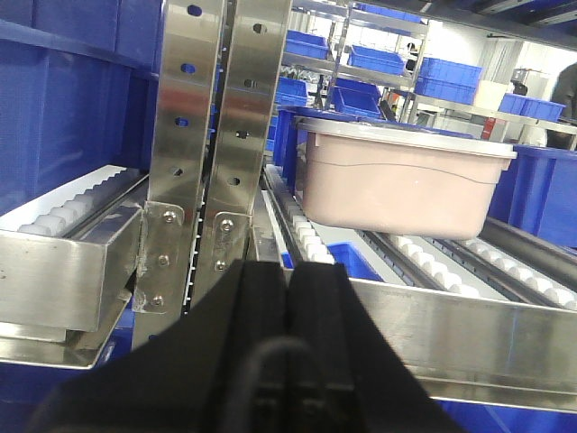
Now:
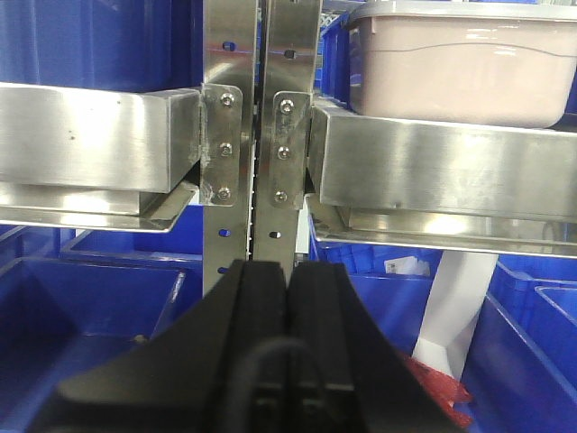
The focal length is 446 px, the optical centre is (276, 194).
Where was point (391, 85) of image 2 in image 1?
[331, 193]
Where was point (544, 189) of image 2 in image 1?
[446, 343]
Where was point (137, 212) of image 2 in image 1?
[63, 339]
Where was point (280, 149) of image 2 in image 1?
[217, 262]
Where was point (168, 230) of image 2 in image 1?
[91, 366]
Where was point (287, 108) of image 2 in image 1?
[226, 227]
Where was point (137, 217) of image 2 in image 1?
[62, 346]
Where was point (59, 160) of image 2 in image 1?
out of view
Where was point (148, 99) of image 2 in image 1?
[84, 246]
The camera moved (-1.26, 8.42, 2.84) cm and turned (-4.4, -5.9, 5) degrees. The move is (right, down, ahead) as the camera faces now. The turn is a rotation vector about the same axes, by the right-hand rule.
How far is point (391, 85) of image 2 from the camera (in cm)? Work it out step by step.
Match in image 1: (331, 193)
Lens distortion: small
Corrected for the turn = (331, 193) rotated by (4.4, 5.9, -5) degrees = (377, 151)
Disparity in y = 151 - 85 = 66 px
Pixels from centre = 151 - 194 = -43 px
Depth = (focal length × move down - pixels from centre × move ahead) / disparity = (446 × 8.42 - (-43) × 2.84) / 66 = (3755.32 - (-122.12)) / 66 = 3877.44 / 66 = 58.7 cm
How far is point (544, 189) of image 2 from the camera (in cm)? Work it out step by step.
Match in image 1: (446, 343)
Lens distortion: small
Corrected for the turn = (446, 343) rotated by (4.4, 5.9, -5) degrees = (508, 294)
Disparity in y = 294 - 189 = 105 px
Pixels from centre = 294 - 194 = 100 px
Depth = (focal length × move down - pixels from centre × move ahead) / disparity = (446 × 8.42 - 100 × 2.84) / 105 = (3755.32 - 284) / 105 = 3471.32 / 105 = 33.1 cm
